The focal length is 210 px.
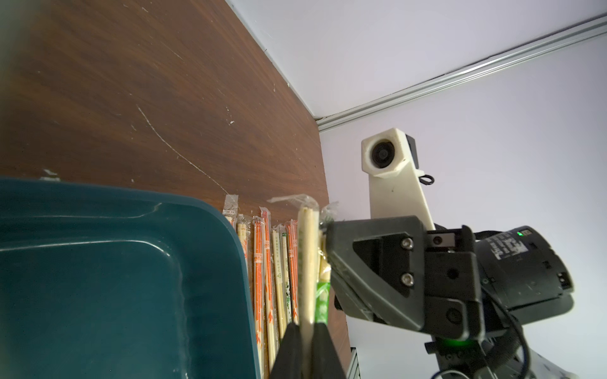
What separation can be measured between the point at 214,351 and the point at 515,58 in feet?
2.897

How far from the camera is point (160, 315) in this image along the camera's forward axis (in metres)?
0.163

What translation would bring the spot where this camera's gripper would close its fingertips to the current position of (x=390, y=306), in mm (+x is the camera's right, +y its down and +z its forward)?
(46, 1, 19)

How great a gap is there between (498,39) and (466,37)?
9.7cm

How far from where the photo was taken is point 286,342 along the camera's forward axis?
3.12 inches

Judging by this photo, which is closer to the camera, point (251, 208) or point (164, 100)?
point (164, 100)

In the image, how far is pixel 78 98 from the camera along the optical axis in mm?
146

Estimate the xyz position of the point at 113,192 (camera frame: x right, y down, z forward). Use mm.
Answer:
(-89, -6, 99)

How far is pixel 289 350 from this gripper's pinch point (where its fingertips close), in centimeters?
2.1

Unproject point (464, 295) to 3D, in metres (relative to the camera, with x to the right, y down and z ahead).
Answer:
(0.098, 0.051, 0.129)

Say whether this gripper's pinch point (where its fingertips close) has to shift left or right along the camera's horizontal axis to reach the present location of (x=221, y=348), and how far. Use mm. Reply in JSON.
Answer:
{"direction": "left", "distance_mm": 67}

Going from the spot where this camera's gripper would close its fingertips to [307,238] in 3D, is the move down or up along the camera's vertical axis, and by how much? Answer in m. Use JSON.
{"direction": "up", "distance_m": 0.039}

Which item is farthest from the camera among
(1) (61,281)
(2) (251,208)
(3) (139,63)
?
(2) (251,208)

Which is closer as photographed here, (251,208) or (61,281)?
(61,281)

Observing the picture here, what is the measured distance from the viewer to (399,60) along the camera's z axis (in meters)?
0.548

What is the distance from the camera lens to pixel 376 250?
145 millimetres

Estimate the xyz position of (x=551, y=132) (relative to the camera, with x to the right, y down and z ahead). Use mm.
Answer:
(625, -175, 538)

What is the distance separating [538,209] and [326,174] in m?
0.553

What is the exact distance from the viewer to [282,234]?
35.9 cm

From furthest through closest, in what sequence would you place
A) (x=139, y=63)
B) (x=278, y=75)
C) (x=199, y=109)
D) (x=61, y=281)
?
(x=278, y=75), (x=199, y=109), (x=139, y=63), (x=61, y=281)

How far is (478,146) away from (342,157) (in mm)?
374

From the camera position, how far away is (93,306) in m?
0.130

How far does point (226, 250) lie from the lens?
173 mm

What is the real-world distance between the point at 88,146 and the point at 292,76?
1.646ft

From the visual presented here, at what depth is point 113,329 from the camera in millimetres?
136

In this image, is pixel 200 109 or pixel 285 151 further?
pixel 285 151

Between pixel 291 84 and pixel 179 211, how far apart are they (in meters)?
0.510
